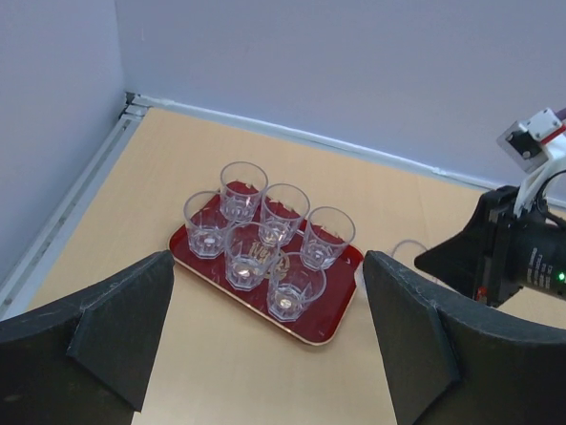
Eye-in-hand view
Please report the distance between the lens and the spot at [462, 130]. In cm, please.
I'd estimate 67.3 cm.
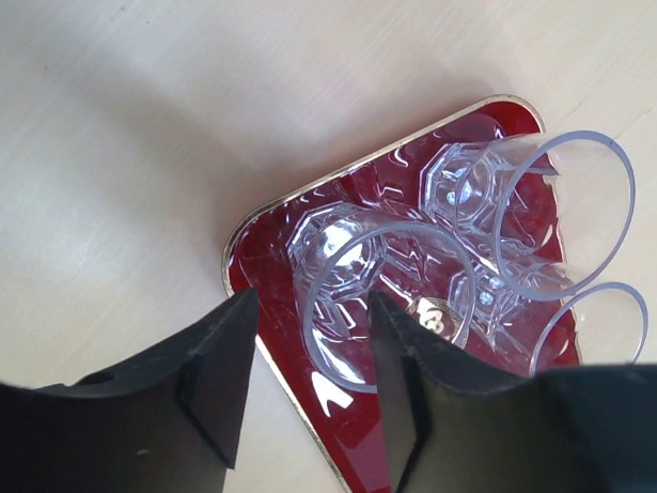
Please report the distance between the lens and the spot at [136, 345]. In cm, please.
I'd estimate 19.2 cm.
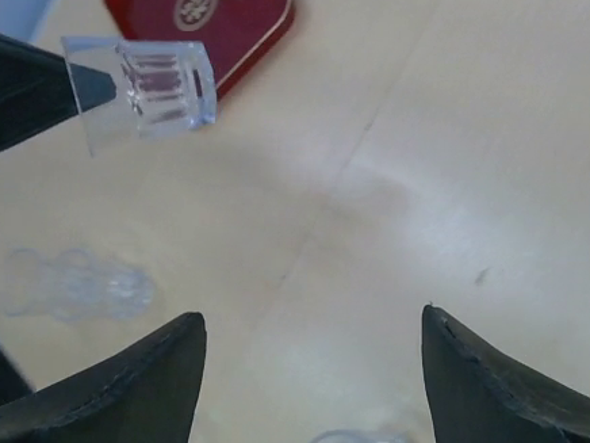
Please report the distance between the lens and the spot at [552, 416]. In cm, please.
I'd estimate 7.0 cm.
